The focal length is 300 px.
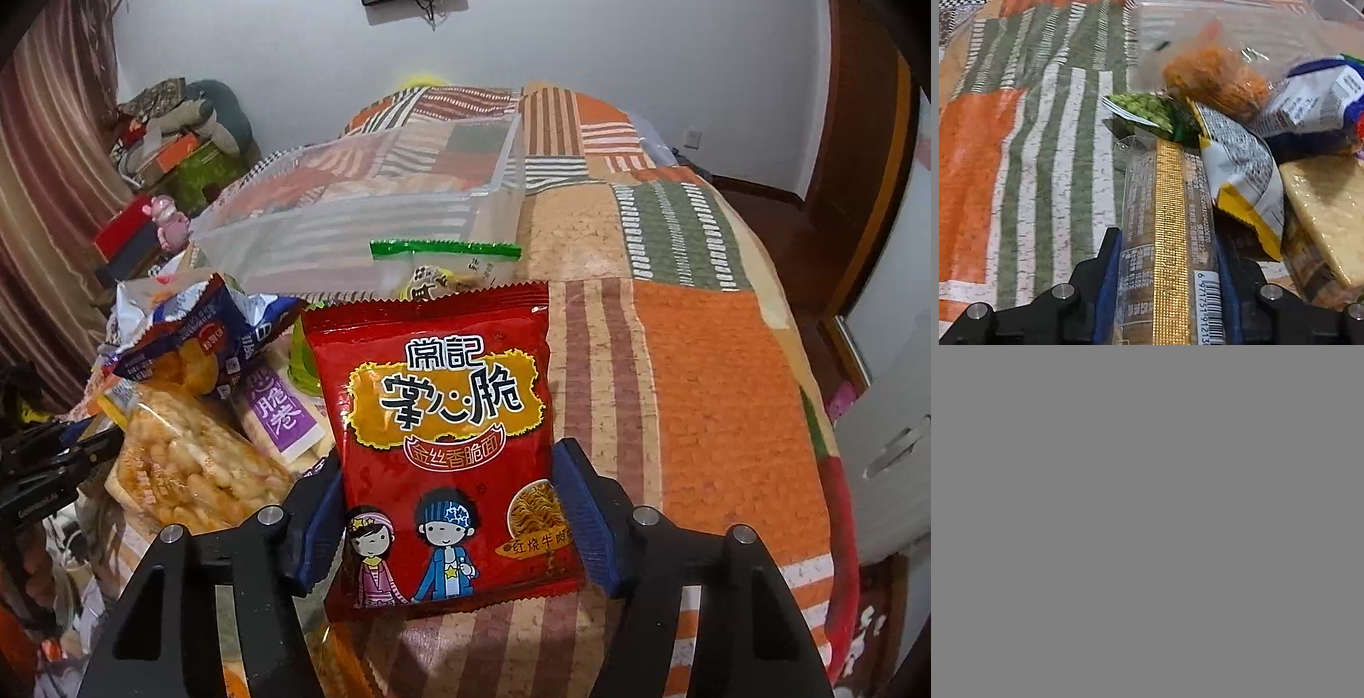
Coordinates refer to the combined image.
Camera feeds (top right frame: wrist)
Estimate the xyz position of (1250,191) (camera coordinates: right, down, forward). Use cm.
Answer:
(4.3, 0.8, 12.4)

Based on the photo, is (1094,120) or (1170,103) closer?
(1170,103)

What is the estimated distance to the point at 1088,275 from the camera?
8.9 cm

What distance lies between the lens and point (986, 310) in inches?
2.62

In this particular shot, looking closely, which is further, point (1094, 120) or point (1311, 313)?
point (1094, 120)

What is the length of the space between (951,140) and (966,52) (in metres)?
0.134

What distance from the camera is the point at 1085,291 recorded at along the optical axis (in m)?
0.082

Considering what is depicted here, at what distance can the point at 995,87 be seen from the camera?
24.5 centimetres

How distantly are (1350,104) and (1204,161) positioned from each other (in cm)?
7.1

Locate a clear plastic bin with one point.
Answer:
(1245, 9)

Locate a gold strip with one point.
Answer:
(1169,259)

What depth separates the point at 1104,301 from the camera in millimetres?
81

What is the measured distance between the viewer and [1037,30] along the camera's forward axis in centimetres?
27.4

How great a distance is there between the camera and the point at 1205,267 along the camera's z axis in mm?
97

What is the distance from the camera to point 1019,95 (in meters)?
0.230

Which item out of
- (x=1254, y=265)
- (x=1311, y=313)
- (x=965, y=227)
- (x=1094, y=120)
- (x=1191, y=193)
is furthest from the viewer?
(x=1094, y=120)

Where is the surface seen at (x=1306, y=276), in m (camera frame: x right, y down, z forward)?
(0.073, 0.051, 0.121)

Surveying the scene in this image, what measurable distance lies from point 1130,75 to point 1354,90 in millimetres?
182
